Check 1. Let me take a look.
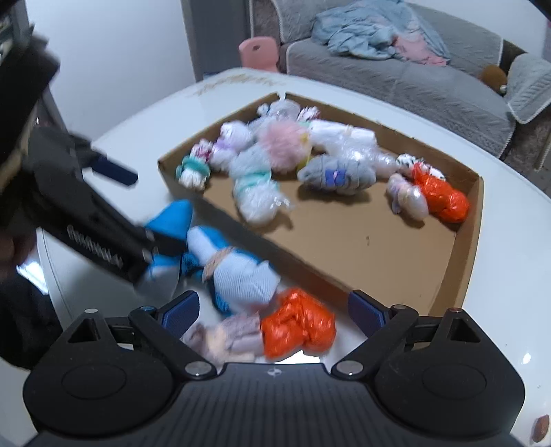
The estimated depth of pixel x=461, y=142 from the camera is 33.6 cm.
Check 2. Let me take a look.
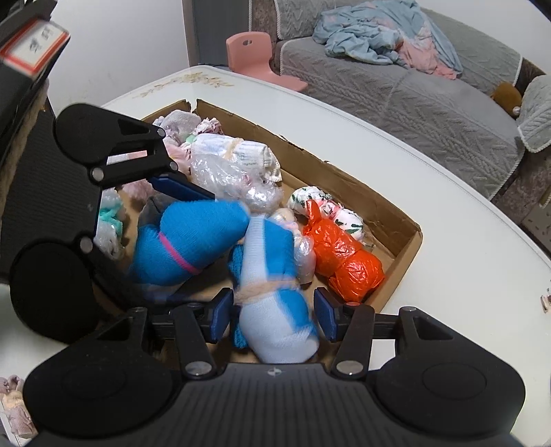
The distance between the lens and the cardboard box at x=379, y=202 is 18.3 cm.
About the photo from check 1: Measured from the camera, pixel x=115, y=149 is 37.6 cm away.
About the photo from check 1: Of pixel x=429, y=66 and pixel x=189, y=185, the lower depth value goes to pixel x=189, y=185.
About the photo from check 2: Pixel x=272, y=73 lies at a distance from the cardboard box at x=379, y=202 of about 95.6 cm.
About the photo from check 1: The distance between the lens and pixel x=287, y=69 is 97.1 cm.
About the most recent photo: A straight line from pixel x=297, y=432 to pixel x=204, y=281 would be 15.8 cm long.
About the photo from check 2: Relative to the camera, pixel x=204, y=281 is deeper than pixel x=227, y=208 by 2.9 cm.
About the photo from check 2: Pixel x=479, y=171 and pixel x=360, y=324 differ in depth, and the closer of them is pixel x=360, y=324.
